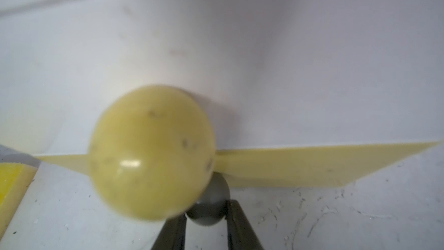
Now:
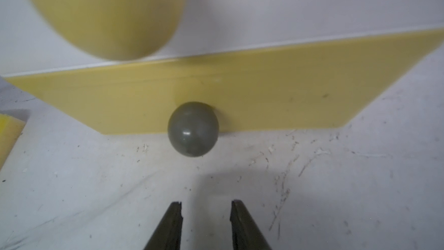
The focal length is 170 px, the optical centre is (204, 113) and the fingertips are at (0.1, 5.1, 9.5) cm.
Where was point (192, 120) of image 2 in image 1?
[206, 192]
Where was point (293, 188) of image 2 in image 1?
[302, 249]
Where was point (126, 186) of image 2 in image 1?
[137, 242]
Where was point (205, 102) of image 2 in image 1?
[215, 171]
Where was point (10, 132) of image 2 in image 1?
[22, 180]
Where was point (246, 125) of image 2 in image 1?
[254, 182]
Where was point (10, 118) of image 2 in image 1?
[24, 166]
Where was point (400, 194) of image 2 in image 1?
out of view
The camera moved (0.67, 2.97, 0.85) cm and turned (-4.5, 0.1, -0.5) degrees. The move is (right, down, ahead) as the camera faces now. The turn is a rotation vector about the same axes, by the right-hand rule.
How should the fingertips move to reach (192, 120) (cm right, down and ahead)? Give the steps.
In image 1: (206, 192)
Lens distortion: small
With the camera's turn undone = (206, 192) rotated by (4.5, -0.1, 0.5) degrees = (205, 176)
Parallax in y = 176 − 120 = 56 px
Pixels from centre = 176 − 113 = 63 px
Depth = (focal length × move down − pixels from centre × move ahead) / parallax = (170 × 2.97 − 63 × 0.85) / 56 = (504.9 − 53.55) / 56 = 451.35 / 56 = 8.1 cm
Right of the camera = (x − centre x) × depth / focal length = (192 − 204) × 8.1 / 170 = -0.6 cm
Down from the camera = (y − centre y) × depth / focal length = (120 − 113) × 8.1 / 170 = 0.3 cm
Offset = (right, down, depth) − fingertips = (-0.6, 0.3, 8.1) − (0.1, 5.1, 9.5) = (-0.7, -4.8, -1.4) cm
Would closing now pinch that exact spot? no
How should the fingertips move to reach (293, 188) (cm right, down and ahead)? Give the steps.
In image 1: (302, 249)
Lens distortion: small
With the camera's turn undone = (302, 249) rotated by (4.5, -0.1, 0.5) degrees = (295, 229)
Parallax in y = 229 − 188 = 41 px
Pixels from centre = 229 − 113 = 116 px
Depth = (focal length × move down − pixels from centre × move ahead) / parallax = (170 × 2.97 − 116 × 0.85) / 41 = (504.9 − 98.6) / 41 = 406.3 / 41 = 9.9 cm
Right of the camera ≈ 5.2 cm
Down from the camera ≈ 4.0 cm
Offset = (right, down, depth) − fingertips = (5.2, 4.0, 9.9) − (0.1, 5.1, 9.5) = (5.1, -1.1, 0.4) cm
Would closing now pinch that exact spot? no
